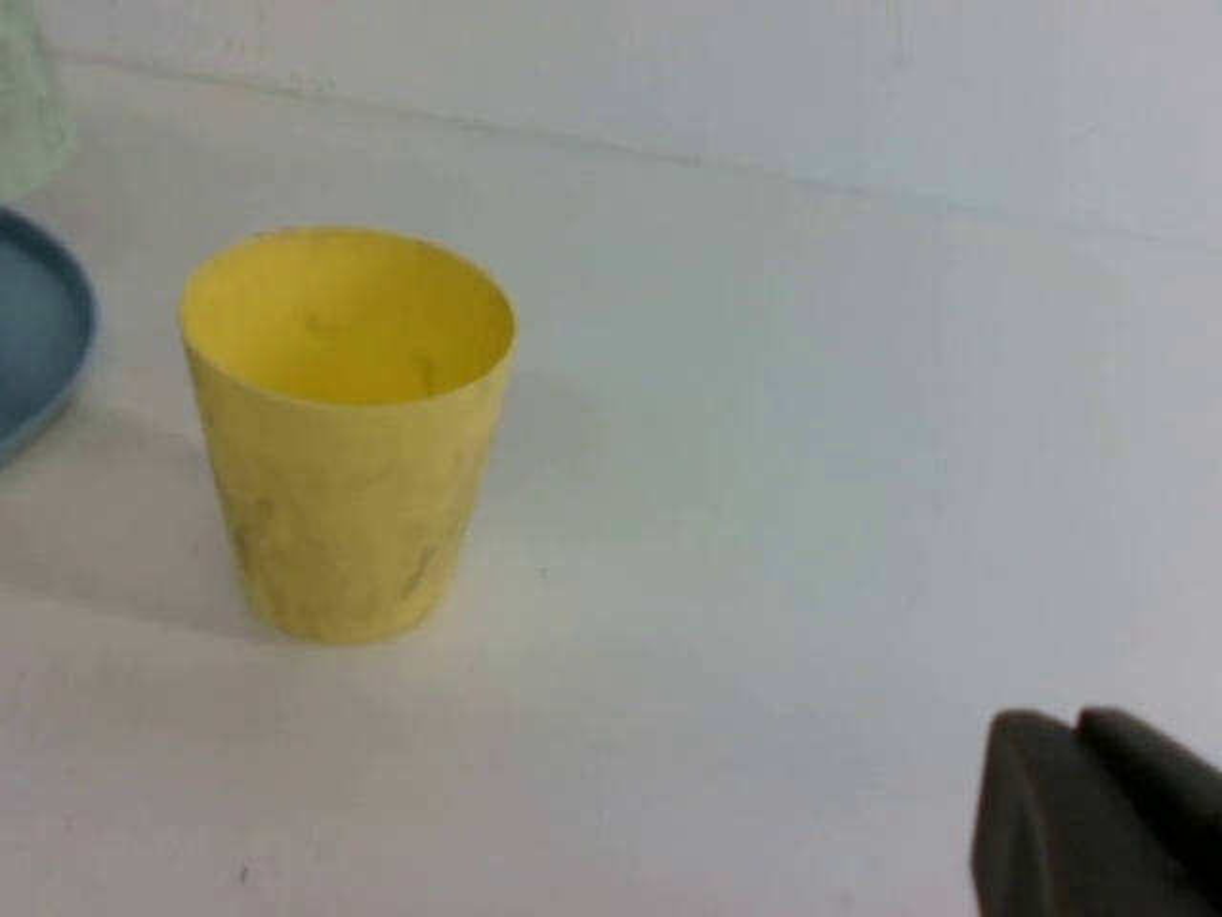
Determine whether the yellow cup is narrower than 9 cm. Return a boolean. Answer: true
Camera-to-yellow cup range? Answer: ~24.6 cm
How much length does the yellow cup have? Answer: ~10.7 cm
